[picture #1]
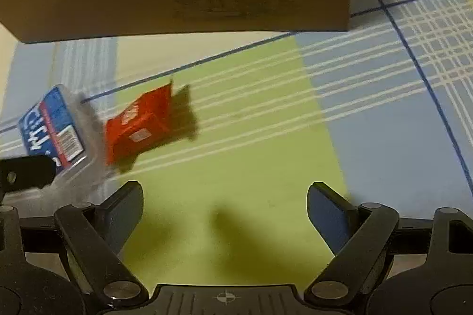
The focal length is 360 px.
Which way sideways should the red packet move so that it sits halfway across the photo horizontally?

Right.

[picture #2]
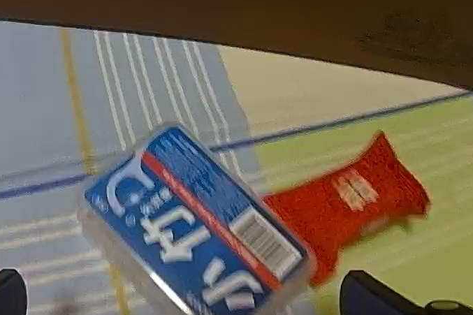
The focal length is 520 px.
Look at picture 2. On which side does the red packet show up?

Right.

